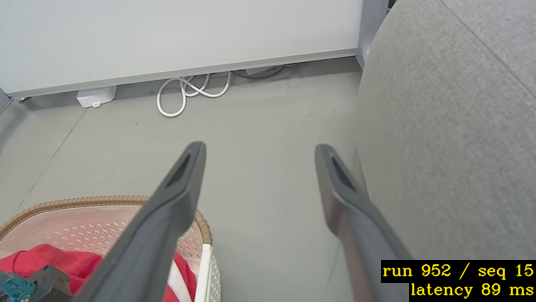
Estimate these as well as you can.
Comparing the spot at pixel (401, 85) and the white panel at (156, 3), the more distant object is the white panel at (156, 3).
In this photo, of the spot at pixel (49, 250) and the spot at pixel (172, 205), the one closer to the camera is the spot at pixel (172, 205).
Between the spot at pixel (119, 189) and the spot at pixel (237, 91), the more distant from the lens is the spot at pixel (237, 91).
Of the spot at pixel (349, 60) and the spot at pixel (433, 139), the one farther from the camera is the spot at pixel (349, 60).
